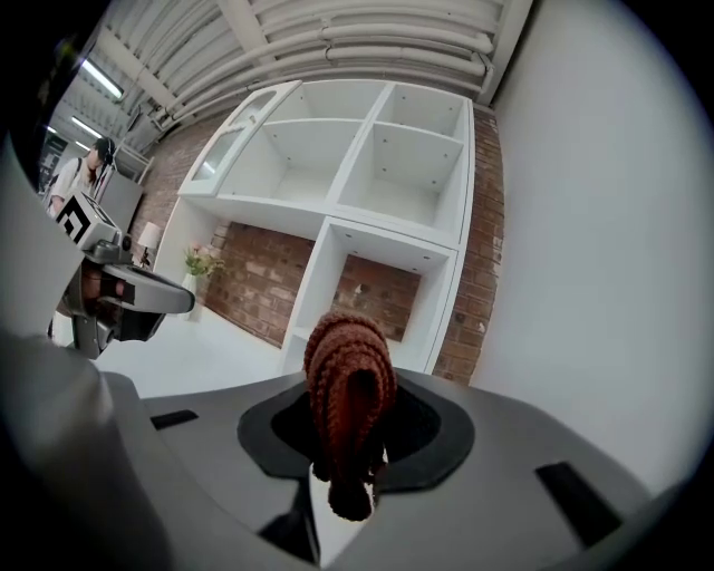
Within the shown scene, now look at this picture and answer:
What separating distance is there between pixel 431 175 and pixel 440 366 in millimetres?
699

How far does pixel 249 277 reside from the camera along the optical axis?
70.6 centimetres

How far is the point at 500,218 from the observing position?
1.997ft

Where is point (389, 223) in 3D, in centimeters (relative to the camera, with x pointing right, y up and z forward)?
(6.4, 12.2, 33.0)

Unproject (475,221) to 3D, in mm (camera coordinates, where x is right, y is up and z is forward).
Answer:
(508, 268, 620)

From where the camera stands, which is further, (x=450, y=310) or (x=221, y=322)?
(x=221, y=322)

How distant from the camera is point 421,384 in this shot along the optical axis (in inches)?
3.04

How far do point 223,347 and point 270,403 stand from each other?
812mm

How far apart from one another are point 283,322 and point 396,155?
0.754 m

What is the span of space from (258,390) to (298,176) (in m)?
0.833

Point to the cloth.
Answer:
[348,390]

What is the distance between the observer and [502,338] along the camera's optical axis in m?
0.461

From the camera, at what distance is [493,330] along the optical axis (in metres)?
0.524

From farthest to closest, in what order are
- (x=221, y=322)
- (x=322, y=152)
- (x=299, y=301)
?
(x=221, y=322) → (x=322, y=152) → (x=299, y=301)

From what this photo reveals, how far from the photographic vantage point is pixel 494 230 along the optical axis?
606mm

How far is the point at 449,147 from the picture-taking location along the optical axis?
14.52 inches

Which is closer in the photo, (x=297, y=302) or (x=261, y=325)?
(x=297, y=302)

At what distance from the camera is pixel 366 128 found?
0.372m
